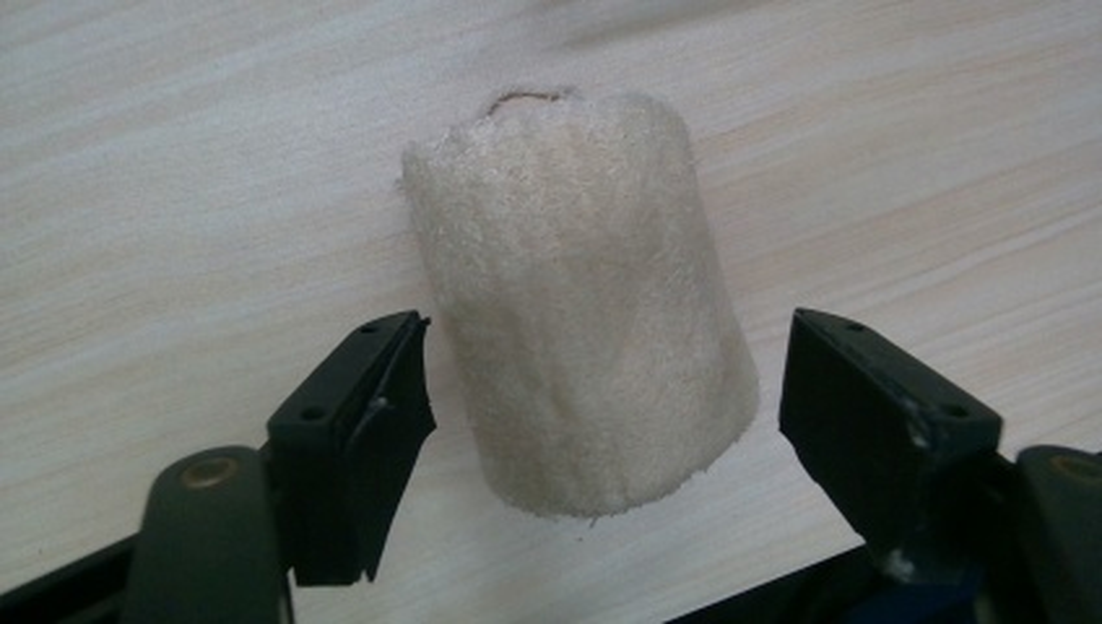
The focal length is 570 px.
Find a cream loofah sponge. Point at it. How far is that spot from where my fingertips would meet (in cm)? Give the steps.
Where the fingertips would meet: pixel (599, 349), depth ~ 11.4 cm
Cream loofah sponge: pixel (565, 237), depth ~ 9.9 cm
Forward = object depth - fingertip depth = 9.9 - 11.4 = -1.5 cm
Right of the fingertips ~ -0.7 cm
Down from the fingertips ~ -2.0 cm
Total distance = sqrt(forward**2 + right**2 + down**2) = sqrt((-1.5)**2 + (-0.7)**2 + (-2.0)**2) = 2.6 cm
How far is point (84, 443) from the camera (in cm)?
15.2
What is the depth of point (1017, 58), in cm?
16.9
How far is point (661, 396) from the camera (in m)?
0.10
